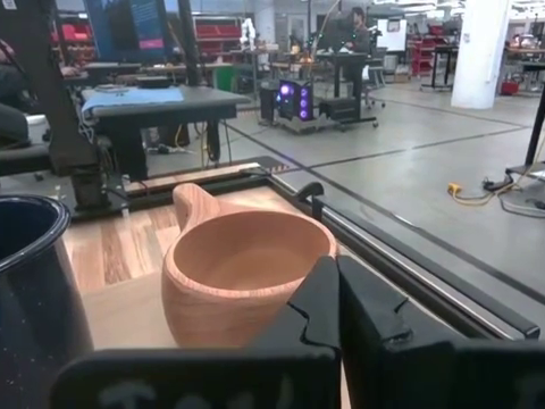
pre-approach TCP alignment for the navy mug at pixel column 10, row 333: left by 0.12m and down by 0.04m
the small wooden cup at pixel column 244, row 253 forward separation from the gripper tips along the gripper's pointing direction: 0.10m
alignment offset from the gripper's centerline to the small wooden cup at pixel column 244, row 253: left by 0.04m and down by 0.05m
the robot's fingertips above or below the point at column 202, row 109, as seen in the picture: below
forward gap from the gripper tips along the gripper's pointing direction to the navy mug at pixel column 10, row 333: 0.02m
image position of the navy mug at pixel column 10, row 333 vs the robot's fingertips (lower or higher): lower
